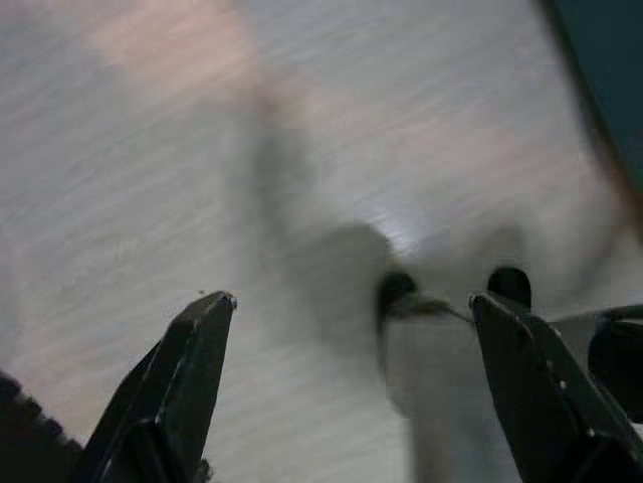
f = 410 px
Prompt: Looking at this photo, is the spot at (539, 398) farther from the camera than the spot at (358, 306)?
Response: No.

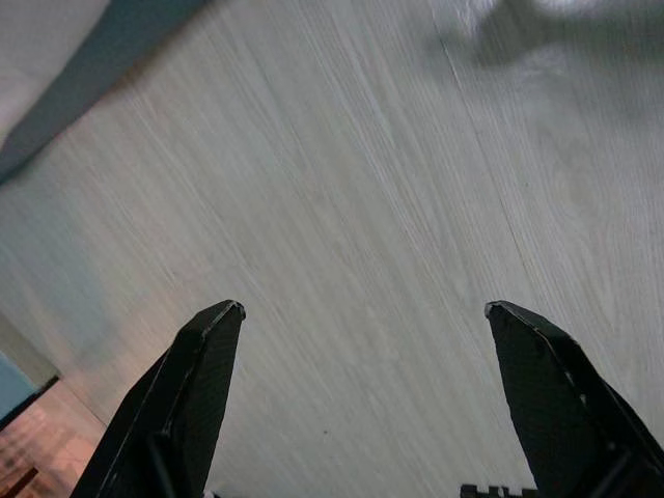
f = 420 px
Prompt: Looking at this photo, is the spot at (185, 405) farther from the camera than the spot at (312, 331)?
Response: No.

